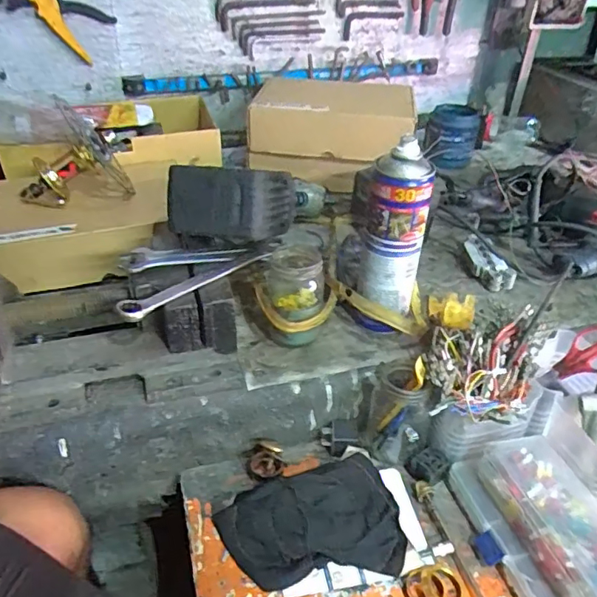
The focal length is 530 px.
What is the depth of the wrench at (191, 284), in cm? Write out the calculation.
Edges: (116, 311), (277, 247)
Actual size across the view ≈ 17.8 cm
Size in pixels = sqrt((277 - 116)^2 + (311 - 247)^2) = 173 px
Depth = focal length * actual size / size in pixels = 530 * 17.8 / 173 = 54.5 cm
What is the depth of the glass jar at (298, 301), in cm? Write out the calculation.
Edges: (291, 246), (301, 345)
Actual size across the view ≈ 11.1 cm
Size in pixels = sqrt((301 - 291)^2 + (345 - 246)^2) = 100 px
Depth = focal length * actual size / size in pixels = 530 * 11.1 / 100 = 58.8 cm
